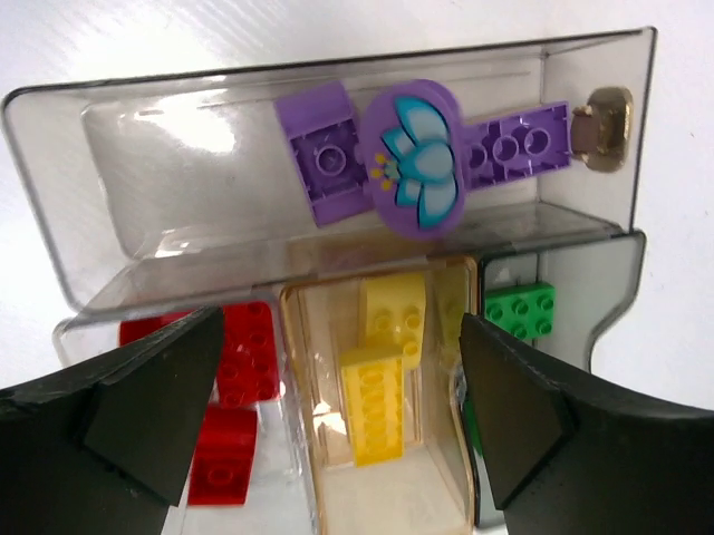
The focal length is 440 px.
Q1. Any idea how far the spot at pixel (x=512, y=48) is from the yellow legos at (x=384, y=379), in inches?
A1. 7.0 in.

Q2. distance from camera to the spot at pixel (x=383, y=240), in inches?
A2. 8.3 in.

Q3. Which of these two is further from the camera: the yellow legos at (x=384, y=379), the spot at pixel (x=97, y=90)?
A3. The yellow legos at (x=384, y=379).

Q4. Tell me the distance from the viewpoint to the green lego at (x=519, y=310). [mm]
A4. 251 mm.

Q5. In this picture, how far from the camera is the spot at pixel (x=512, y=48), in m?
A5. 0.215 m.

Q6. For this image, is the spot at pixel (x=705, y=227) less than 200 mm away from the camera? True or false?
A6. False.

